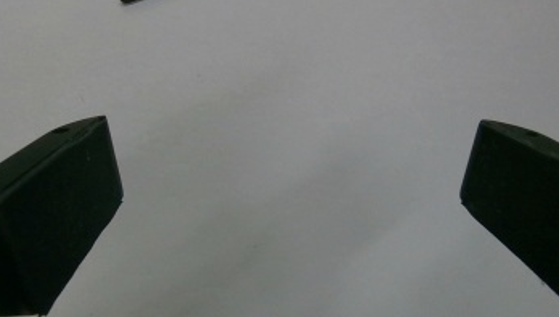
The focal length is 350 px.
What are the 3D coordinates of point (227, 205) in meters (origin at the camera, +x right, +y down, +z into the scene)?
(-0.024, 0.022, 0.161)

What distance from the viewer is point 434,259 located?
15.7 centimetres

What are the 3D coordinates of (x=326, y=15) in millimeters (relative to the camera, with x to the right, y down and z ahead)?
(31, -93, 227)

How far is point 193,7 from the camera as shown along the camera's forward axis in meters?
0.222

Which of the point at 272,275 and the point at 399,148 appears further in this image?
the point at 399,148

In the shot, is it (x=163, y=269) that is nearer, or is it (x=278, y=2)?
(x=163, y=269)

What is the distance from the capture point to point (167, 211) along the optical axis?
0.157 meters

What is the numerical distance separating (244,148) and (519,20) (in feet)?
0.687

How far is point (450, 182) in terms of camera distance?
0.579ft

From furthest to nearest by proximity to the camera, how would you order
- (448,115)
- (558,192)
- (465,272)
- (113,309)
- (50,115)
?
(448,115) → (50,115) → (465,272) → (113,309) → (558,192)

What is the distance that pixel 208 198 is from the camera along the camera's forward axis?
162 mm

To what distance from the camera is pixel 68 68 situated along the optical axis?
0.191m

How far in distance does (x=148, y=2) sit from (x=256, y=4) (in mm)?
69

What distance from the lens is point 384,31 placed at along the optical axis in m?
0.224

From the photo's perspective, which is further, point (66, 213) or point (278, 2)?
point (278, 2)

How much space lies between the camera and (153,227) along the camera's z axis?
0.503 feet

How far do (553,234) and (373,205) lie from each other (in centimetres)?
10.1

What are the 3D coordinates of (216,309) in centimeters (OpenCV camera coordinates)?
(-2.6, 6.1, 14.0)

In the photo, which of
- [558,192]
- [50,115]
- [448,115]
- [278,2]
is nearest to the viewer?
[558,192]

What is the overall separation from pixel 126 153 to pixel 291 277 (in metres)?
0.099

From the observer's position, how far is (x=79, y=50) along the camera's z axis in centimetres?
19.8

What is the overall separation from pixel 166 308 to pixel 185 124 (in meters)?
0.089

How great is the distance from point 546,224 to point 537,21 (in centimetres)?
23.5
